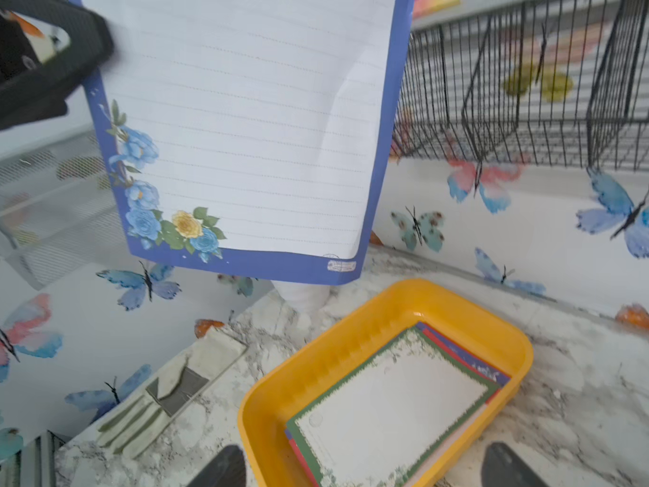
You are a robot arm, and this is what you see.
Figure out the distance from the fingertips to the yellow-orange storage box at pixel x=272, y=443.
39.5cm

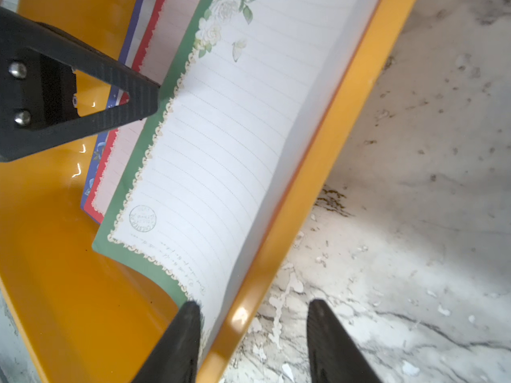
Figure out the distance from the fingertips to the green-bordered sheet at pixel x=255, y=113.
8.5cm

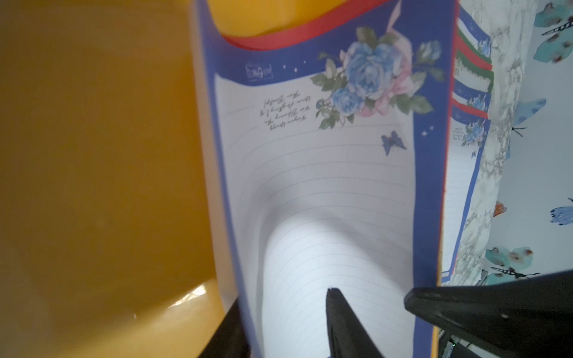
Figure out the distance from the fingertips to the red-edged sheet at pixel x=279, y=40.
11.9cm

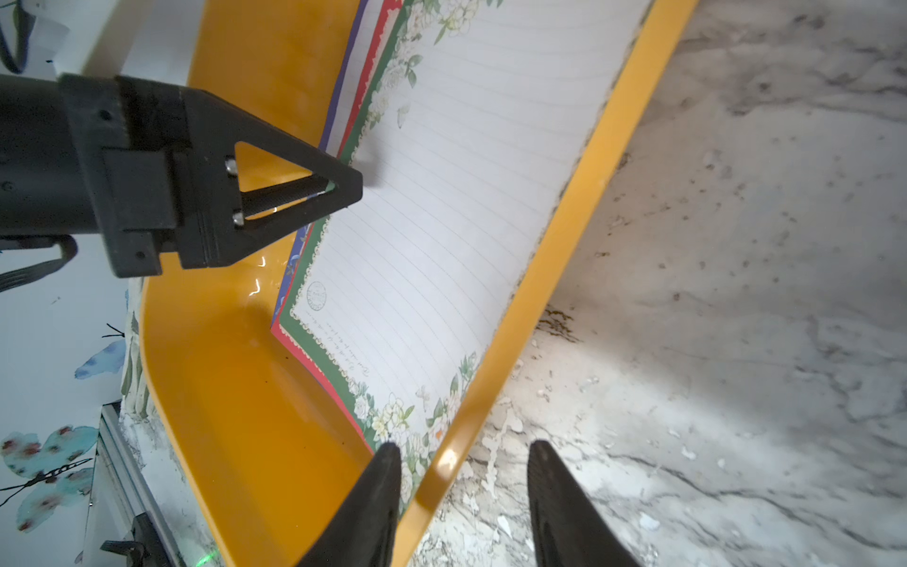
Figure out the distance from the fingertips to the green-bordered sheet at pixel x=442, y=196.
11.3cm

